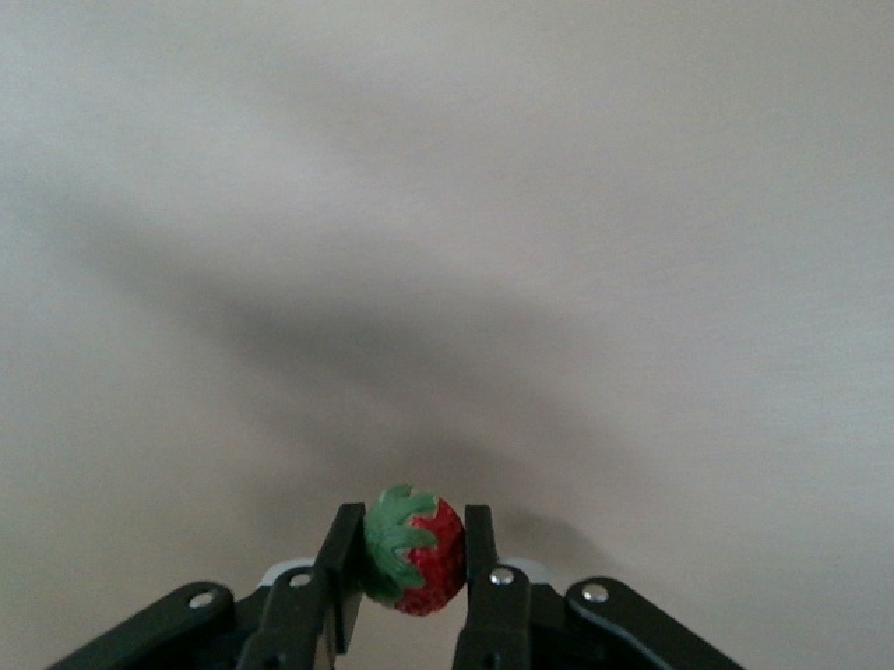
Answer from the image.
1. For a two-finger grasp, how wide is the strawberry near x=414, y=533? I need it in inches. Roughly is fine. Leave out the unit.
1
